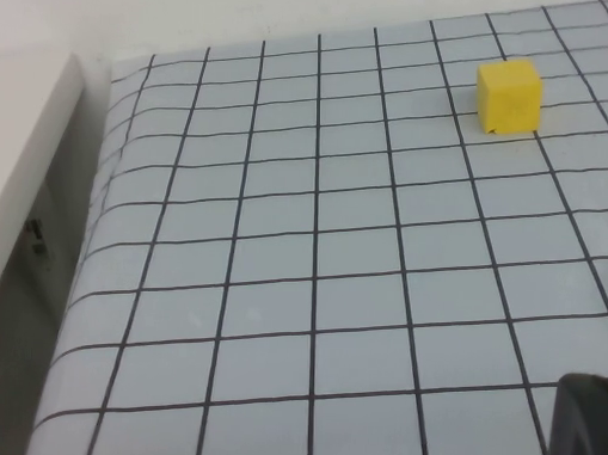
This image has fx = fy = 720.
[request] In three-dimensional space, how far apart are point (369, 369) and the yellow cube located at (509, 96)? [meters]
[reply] Roughly 0.228 m
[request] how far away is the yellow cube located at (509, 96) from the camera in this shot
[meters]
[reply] Roughly 0.478 m
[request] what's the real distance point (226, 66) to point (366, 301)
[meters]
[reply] Roughly 0.322 m
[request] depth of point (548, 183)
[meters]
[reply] Roughly 0.447 m
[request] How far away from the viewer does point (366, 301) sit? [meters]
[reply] Roughly 0.384 m
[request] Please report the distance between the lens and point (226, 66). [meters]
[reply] Roughly 0.633 m
